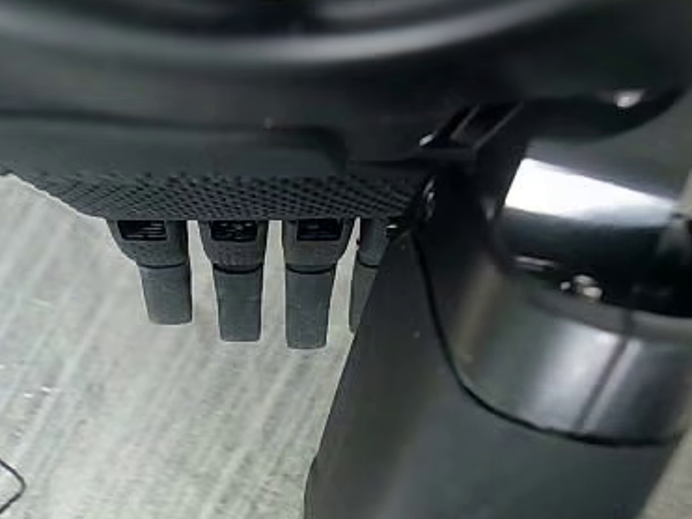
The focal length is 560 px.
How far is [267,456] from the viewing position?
566 millimetres

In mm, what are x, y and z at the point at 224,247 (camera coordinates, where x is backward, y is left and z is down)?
(-145, 32, -3)

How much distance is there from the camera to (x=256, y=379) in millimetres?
585

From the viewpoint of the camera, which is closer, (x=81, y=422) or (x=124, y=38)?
(x=124, y=38)

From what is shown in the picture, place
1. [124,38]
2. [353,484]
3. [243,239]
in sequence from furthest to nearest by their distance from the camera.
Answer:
[243,239]
[353,484]
[124,38]

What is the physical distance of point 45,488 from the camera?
55.1 cm

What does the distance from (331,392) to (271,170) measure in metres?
0.536

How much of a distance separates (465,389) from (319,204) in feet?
0.165

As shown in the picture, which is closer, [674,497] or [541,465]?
[541,465]

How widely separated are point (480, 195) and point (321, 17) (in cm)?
2.6

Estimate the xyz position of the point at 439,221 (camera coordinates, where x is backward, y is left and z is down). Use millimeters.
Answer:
(-69, -11, -4)

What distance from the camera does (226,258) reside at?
0.507 ft

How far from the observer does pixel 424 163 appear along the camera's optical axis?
0.076 metres

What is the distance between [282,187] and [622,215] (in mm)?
48

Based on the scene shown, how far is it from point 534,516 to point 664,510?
609 mm

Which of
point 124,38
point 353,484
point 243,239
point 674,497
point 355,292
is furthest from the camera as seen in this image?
point 674,497

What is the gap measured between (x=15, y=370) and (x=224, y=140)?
641mm

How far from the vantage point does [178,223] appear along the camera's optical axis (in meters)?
0.129

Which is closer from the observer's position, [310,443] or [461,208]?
[461,208]

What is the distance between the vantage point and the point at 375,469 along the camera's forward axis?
0.070m

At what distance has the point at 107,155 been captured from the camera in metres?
0.064

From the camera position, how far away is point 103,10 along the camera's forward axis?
4.9 cm

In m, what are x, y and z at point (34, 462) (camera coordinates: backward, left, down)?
(-0.557, 0.335, 0.217)
